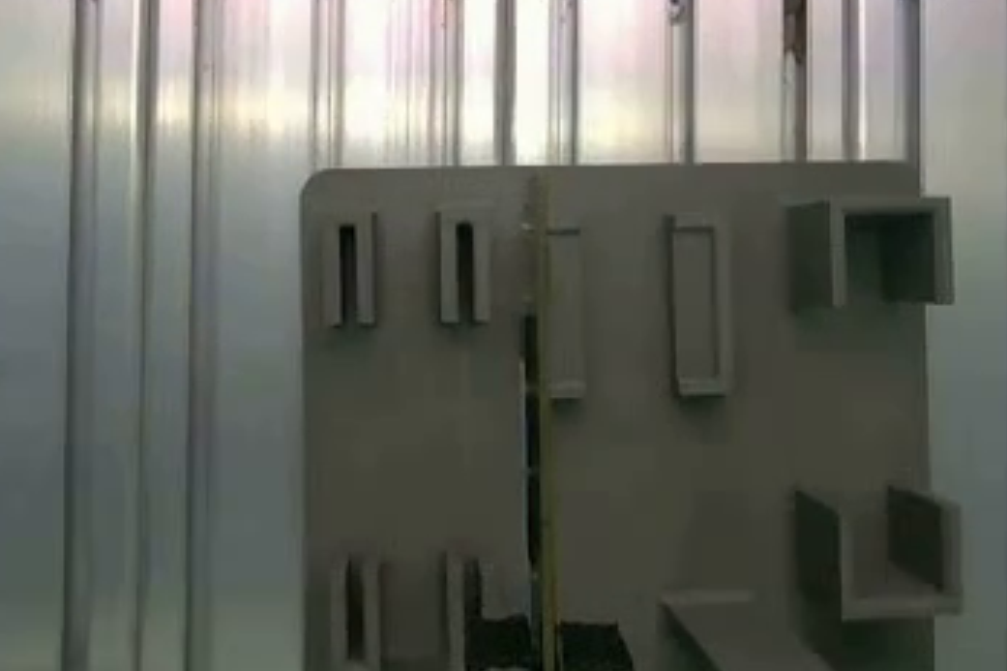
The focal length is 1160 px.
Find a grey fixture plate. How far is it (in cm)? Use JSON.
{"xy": [738, 335], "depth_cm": 38.1}
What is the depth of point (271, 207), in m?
0.383
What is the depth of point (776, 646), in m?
0.327
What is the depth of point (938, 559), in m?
0.348
